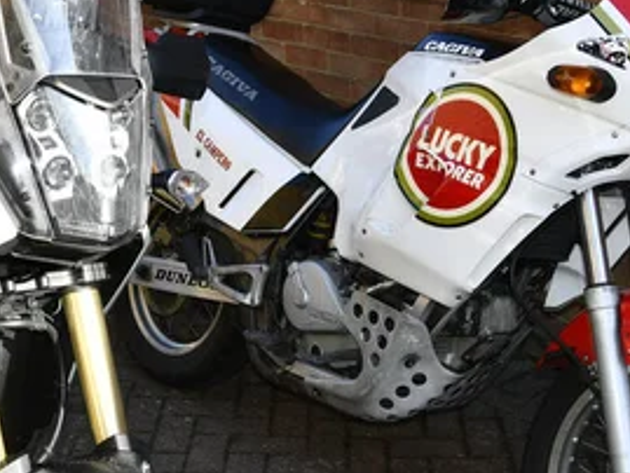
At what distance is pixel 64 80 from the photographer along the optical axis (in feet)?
6.82

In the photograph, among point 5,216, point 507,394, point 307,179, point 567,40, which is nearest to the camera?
point 5,216

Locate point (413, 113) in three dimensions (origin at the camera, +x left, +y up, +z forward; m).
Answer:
(-0.25, 0.31, 3.35)

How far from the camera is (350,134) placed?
354 centimetres

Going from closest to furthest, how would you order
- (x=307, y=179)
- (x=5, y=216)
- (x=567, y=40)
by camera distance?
(x=5, y=216)
(x=567, y=40)
(x=307, y=179)

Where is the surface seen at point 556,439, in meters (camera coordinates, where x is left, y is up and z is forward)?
(-0.56, -0.47, 3.14)

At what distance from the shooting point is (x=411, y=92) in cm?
339

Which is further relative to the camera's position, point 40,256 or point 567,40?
point 567,40

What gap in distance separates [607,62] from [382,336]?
959 millimetres

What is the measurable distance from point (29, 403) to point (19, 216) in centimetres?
64

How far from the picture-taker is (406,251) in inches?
129

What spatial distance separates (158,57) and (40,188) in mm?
506

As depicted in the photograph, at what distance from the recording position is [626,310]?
2988 mm

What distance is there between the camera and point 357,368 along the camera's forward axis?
361cm

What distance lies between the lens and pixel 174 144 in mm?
4056

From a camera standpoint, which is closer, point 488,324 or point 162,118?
point 488,324

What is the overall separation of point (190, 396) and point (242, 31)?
1.23m

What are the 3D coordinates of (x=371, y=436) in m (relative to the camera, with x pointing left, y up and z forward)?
(-0.17, -0.63, 4.15)

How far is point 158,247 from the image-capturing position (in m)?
4.17

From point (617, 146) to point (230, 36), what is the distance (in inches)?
63.1

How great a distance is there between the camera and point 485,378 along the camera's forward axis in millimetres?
3524

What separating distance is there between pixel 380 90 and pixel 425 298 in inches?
22.7

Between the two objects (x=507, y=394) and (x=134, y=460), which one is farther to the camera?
(x=507, y=394)
